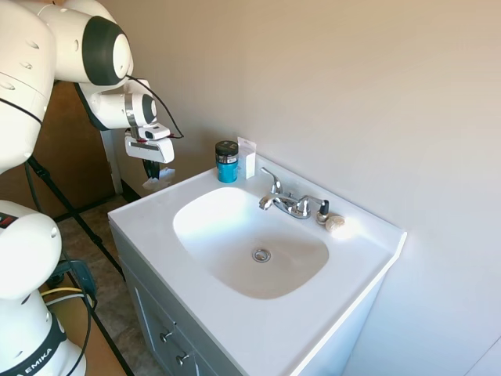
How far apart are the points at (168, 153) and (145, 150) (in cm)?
9.4
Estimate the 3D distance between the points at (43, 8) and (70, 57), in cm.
7.7
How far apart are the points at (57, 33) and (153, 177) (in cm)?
64.1
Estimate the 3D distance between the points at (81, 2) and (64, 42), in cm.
14.0
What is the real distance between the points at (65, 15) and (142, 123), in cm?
43.0
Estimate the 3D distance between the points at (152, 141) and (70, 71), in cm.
48.5
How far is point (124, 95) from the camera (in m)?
0.85
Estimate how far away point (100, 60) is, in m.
0.46
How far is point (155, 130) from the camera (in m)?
0.96
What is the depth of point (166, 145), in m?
0.97
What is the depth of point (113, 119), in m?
0.85
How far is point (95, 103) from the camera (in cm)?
78.0
